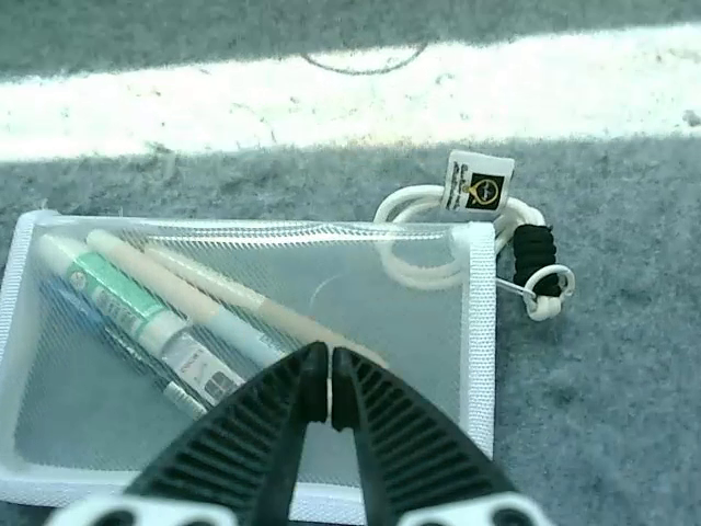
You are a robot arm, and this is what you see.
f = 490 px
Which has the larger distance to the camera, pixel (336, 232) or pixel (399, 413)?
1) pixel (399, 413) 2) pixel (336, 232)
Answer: 2)
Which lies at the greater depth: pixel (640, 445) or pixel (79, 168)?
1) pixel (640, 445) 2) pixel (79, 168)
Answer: 2)
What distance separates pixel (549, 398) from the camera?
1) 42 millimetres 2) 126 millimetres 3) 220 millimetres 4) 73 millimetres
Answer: 3)
